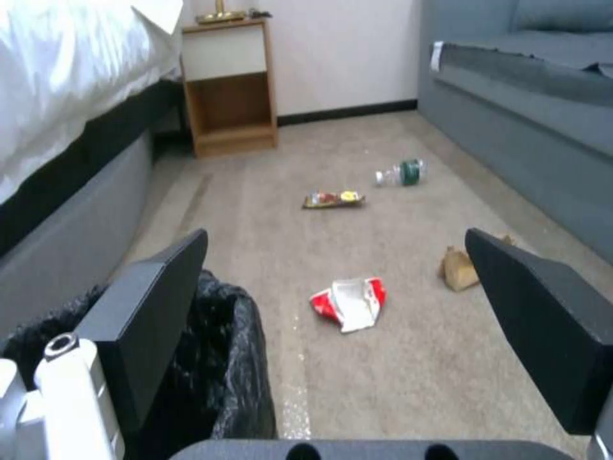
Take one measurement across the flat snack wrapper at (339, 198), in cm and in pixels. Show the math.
Actual size ≈ 20.0 cm
Edge pixels: (304, 201), (365, 197)
Apparent size = √((365 − 304)² + (201 − 197)²) = 61 px
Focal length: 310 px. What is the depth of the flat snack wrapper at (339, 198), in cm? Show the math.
Depth = focal length × actual size / apparent size = 310 × 20.0 / 61 = 101.6 cm
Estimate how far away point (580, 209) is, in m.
0.746
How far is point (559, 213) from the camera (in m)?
0.823
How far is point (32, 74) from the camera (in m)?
0.581
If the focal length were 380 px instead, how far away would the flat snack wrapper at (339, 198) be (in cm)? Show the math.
Depth = focal length × actual size / apparent size = 380 × 20.0 / 61 = 124.6 cm
